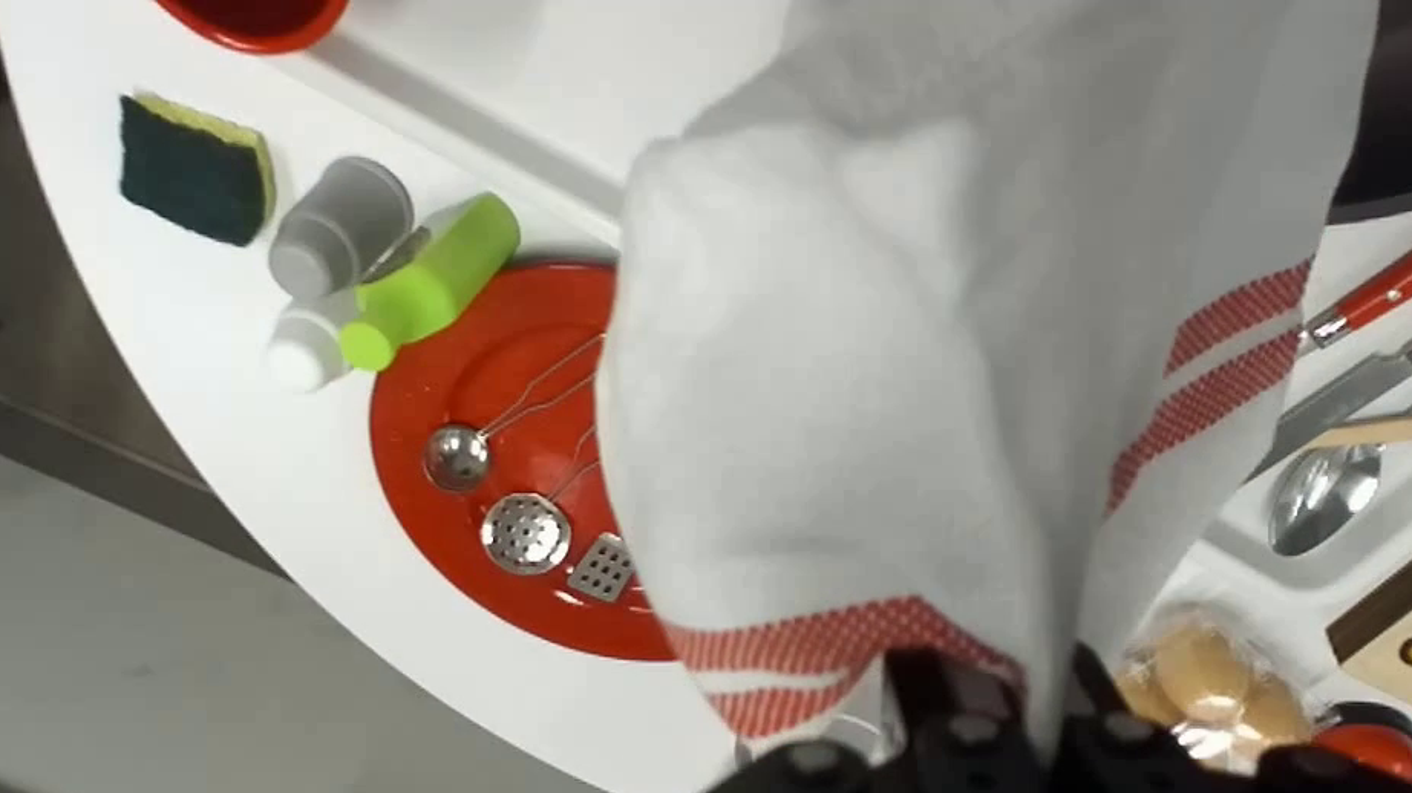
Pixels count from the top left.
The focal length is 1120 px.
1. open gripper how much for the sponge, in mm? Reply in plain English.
Looks like 70 millimeters.
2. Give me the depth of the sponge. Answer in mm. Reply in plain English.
Estimated at 512 millimeters.
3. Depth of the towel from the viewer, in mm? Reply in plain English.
The depth is 145 millimeters.
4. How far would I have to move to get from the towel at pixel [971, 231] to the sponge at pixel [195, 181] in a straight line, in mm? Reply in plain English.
~482 millimeters
